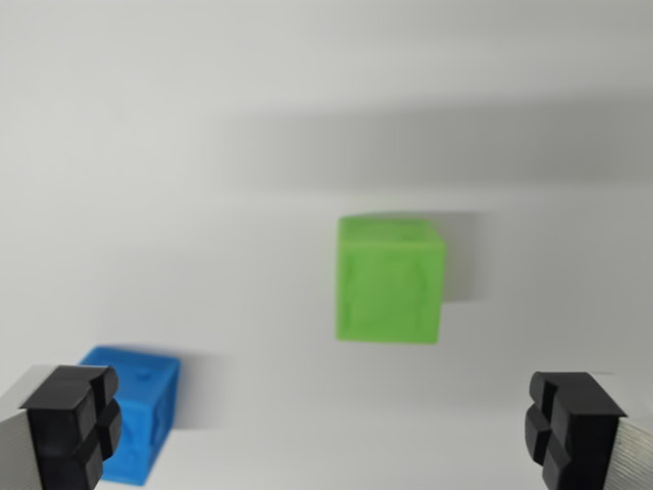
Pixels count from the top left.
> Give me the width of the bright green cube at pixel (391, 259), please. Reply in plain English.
The bright green cube at pixel (391, 259) measures 5.4 cm across.
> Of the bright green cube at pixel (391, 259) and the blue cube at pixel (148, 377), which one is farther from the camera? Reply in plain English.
As for the blue cube at pixel (148, 377) and the bright green cube at pixel (391, 259), the farther away is the blue cube.
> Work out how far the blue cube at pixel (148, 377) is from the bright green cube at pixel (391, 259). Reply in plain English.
From the blue cube at pixel (148, 377) to the bright green cube at pixel (391, 259) it is 16.4 cm.
